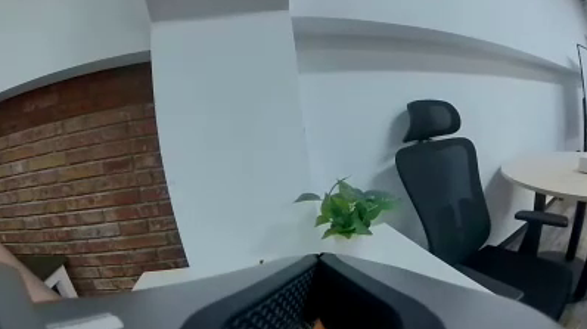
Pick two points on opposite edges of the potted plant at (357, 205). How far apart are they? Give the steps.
Actual size ≈ 19.5 cm
Edge pixels: (316, 222), (388, 193)
Apparent size = √((388 − 316)² + (222 − 193)²) = 78 px
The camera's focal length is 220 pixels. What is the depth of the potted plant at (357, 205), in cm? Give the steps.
Distance = focal length × actual size ÷ apparent size = 220 × 19.5 ÷ 78 = 55.0 cm
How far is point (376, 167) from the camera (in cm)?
94.3
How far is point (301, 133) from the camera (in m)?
0.639
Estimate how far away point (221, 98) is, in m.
0.563
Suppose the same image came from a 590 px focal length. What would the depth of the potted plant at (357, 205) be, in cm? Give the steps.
Distance = focal length × actual size ÷ apparent size = 590 × 19.5 ÷ 78 = 147.5 cm
